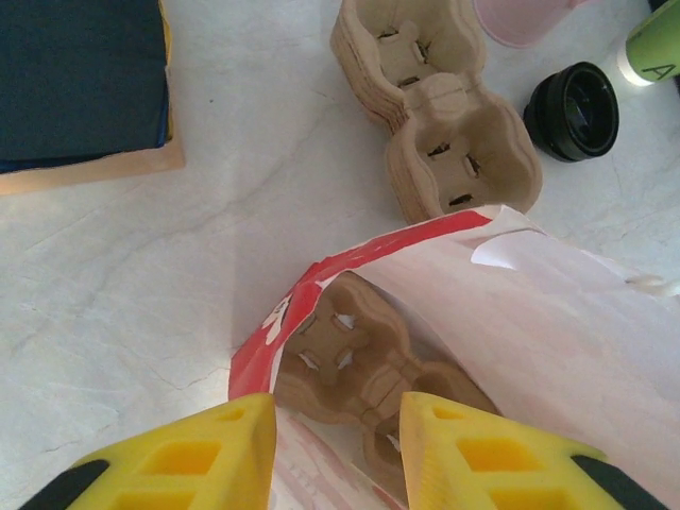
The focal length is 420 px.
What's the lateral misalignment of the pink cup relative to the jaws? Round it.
18 cm right
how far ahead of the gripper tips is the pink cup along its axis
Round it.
approx. 39 cm
